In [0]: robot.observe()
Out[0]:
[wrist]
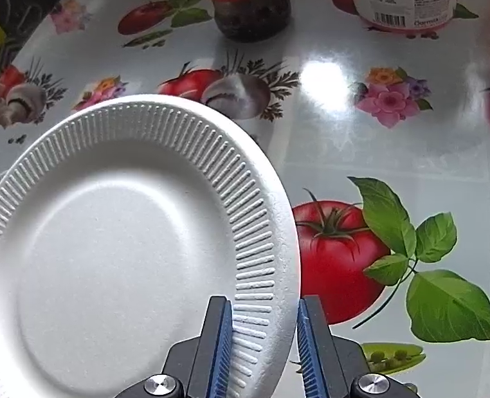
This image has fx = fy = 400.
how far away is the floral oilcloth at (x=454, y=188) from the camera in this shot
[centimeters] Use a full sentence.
Seen from the camera, the floral oilcloth at (x=454, y=188) lies at a depth of 19.3 centimetres.
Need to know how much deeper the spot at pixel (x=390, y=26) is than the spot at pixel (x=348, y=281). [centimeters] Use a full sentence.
The distance from the camera to the spot at pixel (x=390, y=26) exceeds that to the spot at pixel (x=348, y=281) by 9.0 centimetres.
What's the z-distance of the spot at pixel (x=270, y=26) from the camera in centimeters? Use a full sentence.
Measured from the camera, the spot at pixel (x=270, y=26) is 30.4 centimetres away.
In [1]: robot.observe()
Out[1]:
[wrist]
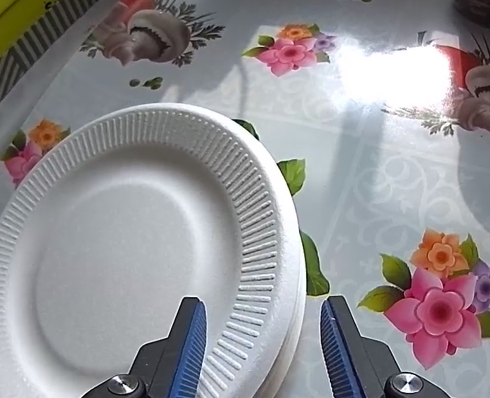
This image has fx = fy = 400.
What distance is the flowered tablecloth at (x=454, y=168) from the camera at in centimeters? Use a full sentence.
Seen from the camera, the flowered tablecloth at (x=454, y=168) lies at a depth of 17.0 centimetres.
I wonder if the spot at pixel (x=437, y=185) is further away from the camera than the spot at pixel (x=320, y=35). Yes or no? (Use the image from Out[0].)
No
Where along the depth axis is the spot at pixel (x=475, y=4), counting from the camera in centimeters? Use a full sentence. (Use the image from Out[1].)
The camera sees the spot at pixel (x=475, y=4) at a depth of 21.0 centimetres.
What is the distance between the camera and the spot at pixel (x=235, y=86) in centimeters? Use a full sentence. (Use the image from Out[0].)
The camera sees the spot at pixel (x=235, y=86) at a depth of 28.7 centimetres.
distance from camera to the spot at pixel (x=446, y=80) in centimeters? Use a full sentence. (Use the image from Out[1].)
The distance from the camera to the spot at pixel (x=446, y=80) is 19.9 centimetres.
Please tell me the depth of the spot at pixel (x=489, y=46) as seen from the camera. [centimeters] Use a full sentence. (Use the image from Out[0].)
The distance between the camera and the spot at pixel (x=489, y=46) comes out to 24.2 centimetres.
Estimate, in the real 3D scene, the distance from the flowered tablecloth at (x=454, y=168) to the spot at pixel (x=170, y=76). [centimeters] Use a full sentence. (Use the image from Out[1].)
The distance separating the flowered tablecloth at (x=454, y=168) and the spot at pixel (x=170, y=76) is roughly 19.2 centimetres.
